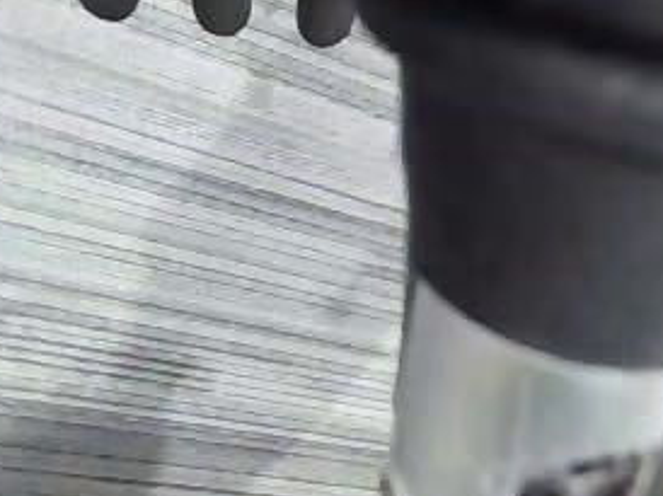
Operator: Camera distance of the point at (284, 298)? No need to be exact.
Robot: 0.64 m
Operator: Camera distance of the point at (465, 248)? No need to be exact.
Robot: 0.07 m
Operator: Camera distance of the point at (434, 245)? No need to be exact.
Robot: 0.08 m
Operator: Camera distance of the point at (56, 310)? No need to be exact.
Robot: 0.57 m
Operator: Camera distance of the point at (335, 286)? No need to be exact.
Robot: 0.66 m
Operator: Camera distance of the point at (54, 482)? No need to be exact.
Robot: 0.60 m
